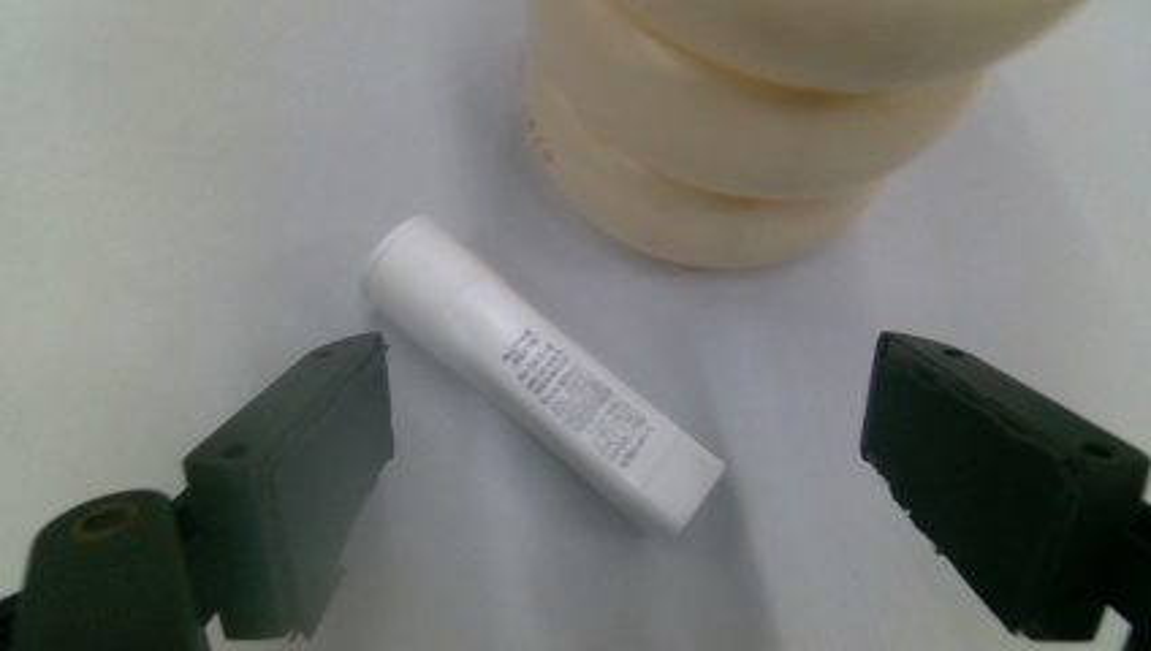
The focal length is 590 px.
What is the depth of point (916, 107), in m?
0.104
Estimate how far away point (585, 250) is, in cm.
15.9
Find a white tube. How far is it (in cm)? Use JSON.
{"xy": [432, 288], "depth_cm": 12.6}
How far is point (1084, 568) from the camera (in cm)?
6.4
